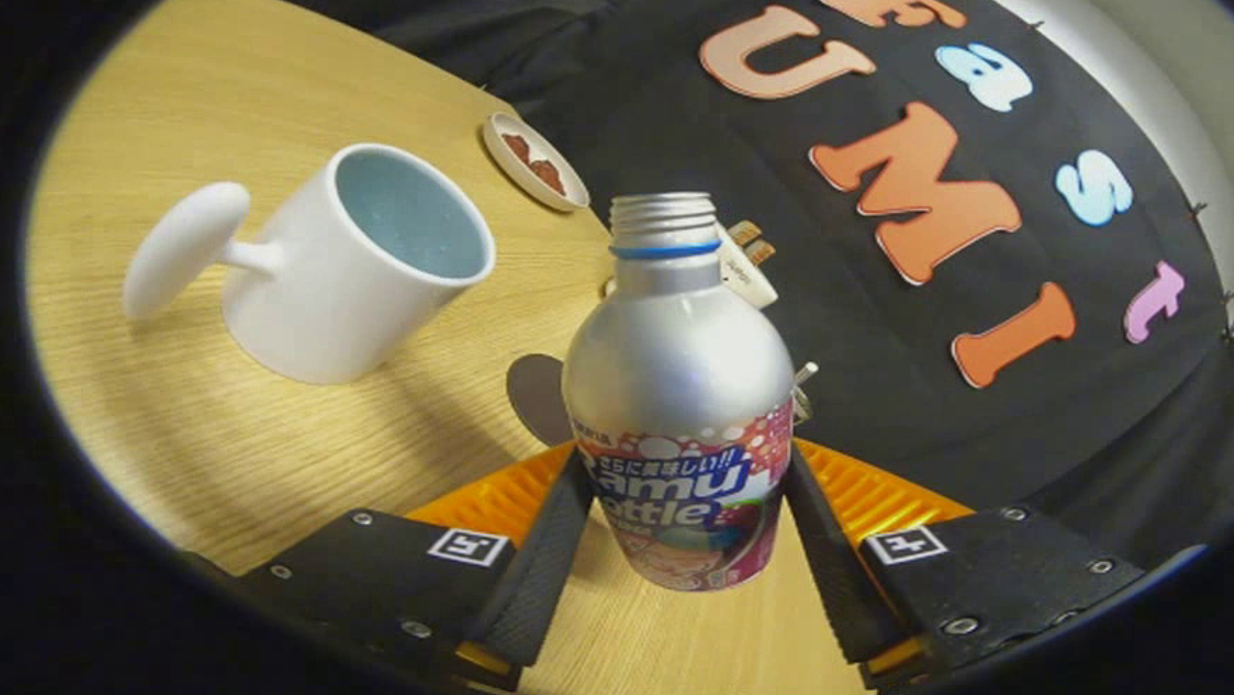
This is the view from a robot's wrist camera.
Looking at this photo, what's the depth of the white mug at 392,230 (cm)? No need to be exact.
about 18 cm
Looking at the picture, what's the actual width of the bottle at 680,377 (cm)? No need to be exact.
about 6 cm
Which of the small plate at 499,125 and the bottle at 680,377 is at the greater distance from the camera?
the small plate
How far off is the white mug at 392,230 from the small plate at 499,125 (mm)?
about 406 mm
